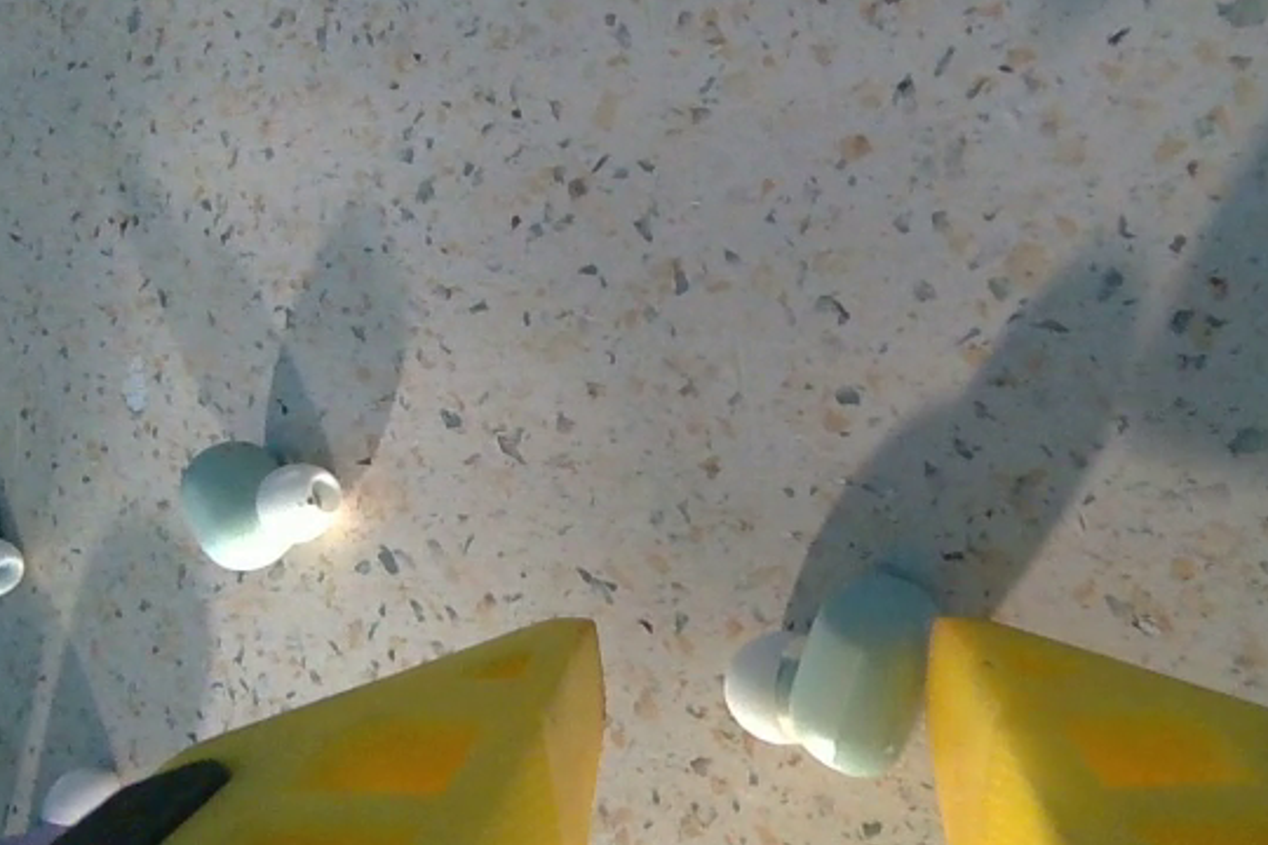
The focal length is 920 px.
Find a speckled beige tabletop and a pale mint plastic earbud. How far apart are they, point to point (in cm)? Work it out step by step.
Speckled beige tabletop: pixel (773, 106), depth: about 11.5 cm
Pale mint plastic earbud: pixel (846, 670), depth: about 10.1 cm
Offset in the image plane: about 6.6 cm
Depth offset = 11.5 - 10.1 = 1.4 cm
Total distance = sqrt(offset in the image plane^2 + depth offset^2) = sqrt(6.6^2 + 1.4^2) = 6.7 cm
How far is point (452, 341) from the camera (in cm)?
13.9
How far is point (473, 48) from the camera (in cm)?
13.7
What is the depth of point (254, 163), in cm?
15.9
